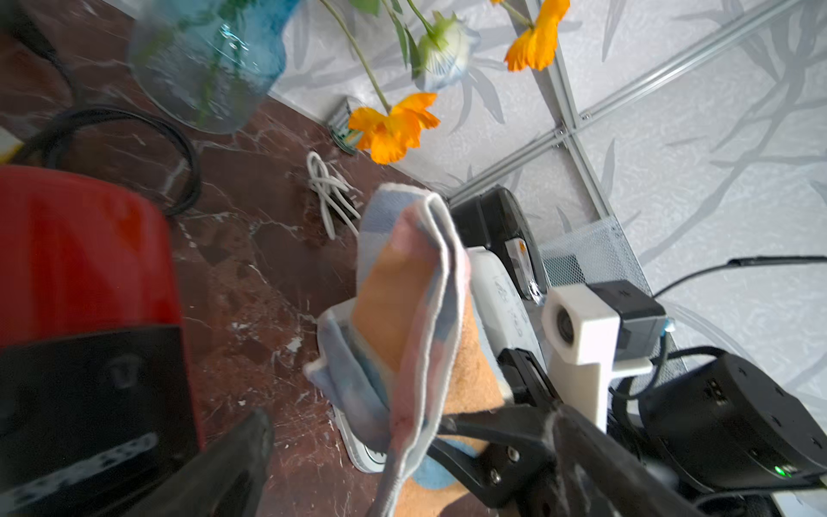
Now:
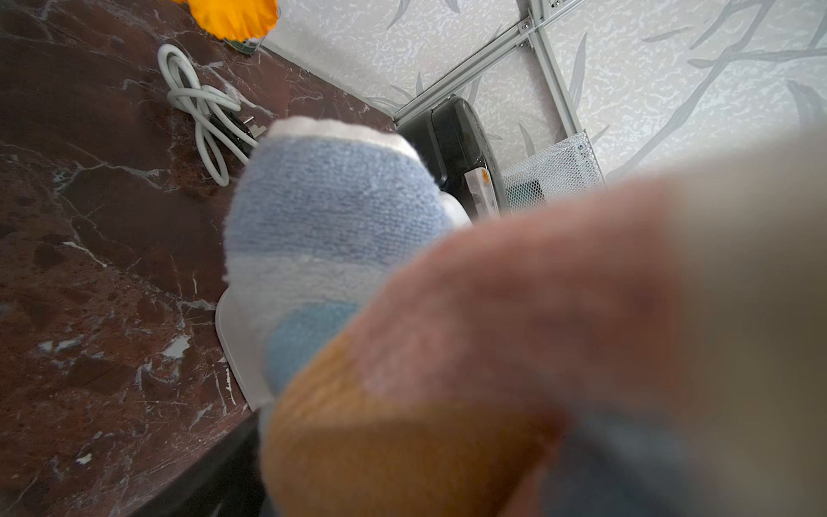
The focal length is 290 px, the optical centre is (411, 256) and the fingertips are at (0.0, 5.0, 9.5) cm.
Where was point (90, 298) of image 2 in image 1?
[256, 301]
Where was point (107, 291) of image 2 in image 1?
[264, 298]
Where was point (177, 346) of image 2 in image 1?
[294, 344]
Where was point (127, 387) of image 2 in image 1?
[267, 363]
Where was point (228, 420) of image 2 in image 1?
[317, 407]
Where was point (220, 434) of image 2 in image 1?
[311, 416]
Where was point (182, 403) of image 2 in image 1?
[292, 384]
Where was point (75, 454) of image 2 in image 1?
[238, 397]
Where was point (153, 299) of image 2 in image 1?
[286, 308]
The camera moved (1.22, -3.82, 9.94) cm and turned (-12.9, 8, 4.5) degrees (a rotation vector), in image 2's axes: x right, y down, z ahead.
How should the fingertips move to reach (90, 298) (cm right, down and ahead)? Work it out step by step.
In image 1: (256, 301)
Lens distortion: small
Without the rotation = (256, 301) rotated by (12.9, -8, -4.5) degrees = (204, 251)
Parallax in x = 204 - 90 = 114 px
Pixels from centre = 204 - 411 = -207 px
Depth = (focal length * move right - pixels from centre * move ahead) / parallax = (290 * 1.22 - (-207) * 9.94) / 114 = (353.8 - (-2057.58)) / 114 = 2411.38 / 114 = 21.2 cm
Right of the camera ~ -23.6 cm
Down from the camera ~ 2.8 cm
Offset = (right, down, depth) - fingertips = (-23.6, 2.8, 21.2) - (0.0, 5.0, 9.5) = (-23.6, -2.2, 11.7) cm
Between the fingers? no
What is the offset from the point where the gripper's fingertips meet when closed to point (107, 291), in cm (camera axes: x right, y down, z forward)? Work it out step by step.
In image 1: (264, 298)
Lens distortion: small
Without the rotation = (264, 298) rotated by (12.9, -8, -4.5) degrees = (213, 247)
Parallax in x = 213 - 107 = 106 px
Pixels from centre = 213 - 411 = -198 px
Depth = (focal length * move right - pixels from centre * move ahead) / parallax = (290 * 1.22 - (-198) * 9.94) / 106 = (353.8 - (-1968.12)) / 106 = 2321.92 / 106 = 21.9 cm
Right of the camera ~ -23.1 cm
Down from the camera ~ 2.4 cm
Offset = (right, down, depth) - fingertips = (-23.1, 2.4, 21.9) - (0.0, 5.0, 9.5) = (-23.1, -2.6, 12.4) cm
Between the fingers? no
